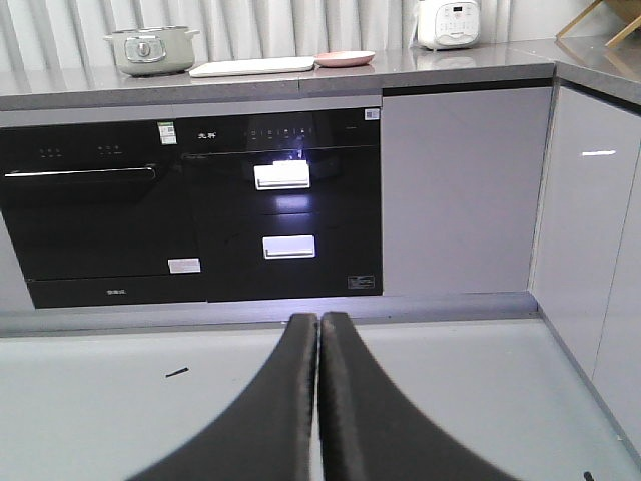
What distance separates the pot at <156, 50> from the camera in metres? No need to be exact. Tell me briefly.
1.5 metres or so.
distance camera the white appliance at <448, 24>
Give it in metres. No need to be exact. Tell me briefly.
Depth: 1.7 metres.
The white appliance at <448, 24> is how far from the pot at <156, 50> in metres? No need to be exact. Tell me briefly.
That's roughly 1.0 metres.
